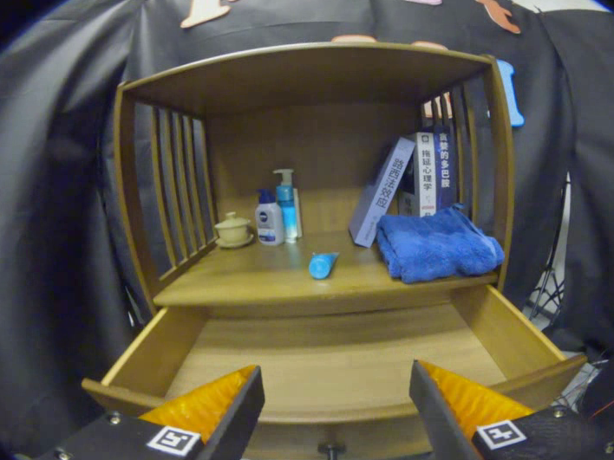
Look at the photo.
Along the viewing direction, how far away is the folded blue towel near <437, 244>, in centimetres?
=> 35.8 centimeters
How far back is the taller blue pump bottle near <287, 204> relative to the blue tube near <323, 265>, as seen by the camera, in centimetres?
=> 21.3 centimeters
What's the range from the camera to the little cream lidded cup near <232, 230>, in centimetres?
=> 61.1 centimeters
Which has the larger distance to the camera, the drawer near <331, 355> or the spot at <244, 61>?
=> the drawer near <331, 355>
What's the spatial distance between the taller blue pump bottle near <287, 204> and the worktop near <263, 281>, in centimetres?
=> 25.4 centimeters
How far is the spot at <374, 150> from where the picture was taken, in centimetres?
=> 65.6 centimeters
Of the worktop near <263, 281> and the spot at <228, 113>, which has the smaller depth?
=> the worktop near <263, 281>
